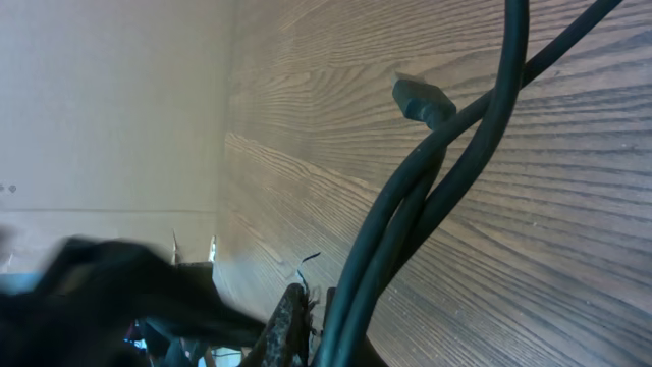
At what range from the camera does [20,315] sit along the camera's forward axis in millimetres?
112

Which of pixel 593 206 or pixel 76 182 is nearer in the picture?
pixel 593 206

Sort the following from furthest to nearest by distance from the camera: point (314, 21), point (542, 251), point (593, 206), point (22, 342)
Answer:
point (314, 21)
point (542, 251)
point (593, 206)
point (22, 342)

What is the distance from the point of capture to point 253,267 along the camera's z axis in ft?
2.110

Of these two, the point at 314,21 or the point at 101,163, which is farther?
the point at 101,163

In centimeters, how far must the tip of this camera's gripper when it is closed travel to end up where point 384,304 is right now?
23.7

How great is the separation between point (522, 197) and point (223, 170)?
792 millimetres

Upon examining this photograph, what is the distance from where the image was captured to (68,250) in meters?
0.133

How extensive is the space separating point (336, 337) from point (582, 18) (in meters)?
0.209

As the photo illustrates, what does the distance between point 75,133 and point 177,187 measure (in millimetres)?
247

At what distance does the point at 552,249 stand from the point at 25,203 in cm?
94.1

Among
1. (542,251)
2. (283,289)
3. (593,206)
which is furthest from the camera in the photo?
(283,289)

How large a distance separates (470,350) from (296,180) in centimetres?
31.7

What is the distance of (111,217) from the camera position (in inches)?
31.37

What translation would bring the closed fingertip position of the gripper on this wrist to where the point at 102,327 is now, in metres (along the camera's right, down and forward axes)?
(-0.083, 0.020, 0.029)

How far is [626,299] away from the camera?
0.523 feet

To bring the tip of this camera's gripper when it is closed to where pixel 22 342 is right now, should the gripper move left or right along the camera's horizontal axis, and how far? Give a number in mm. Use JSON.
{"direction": "left", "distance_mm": 98}

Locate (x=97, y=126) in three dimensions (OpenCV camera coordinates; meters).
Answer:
(-0.516, -0.125, 0.748)

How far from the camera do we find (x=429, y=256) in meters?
0.266

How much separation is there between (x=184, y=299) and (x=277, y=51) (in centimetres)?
52.8

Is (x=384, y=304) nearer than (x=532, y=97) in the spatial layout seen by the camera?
No

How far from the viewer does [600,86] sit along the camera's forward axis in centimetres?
17.2

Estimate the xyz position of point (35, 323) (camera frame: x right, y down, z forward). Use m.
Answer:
(-0.097, 0.048, 0.111)

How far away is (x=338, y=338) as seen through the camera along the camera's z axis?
0.214 ft

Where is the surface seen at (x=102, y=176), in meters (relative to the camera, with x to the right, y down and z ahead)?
(-0.519, -0.011, 0.770)

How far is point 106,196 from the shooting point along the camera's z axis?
0.783m

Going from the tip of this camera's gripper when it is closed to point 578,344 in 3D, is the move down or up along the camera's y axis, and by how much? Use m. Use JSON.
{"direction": "down", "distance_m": 0.052}
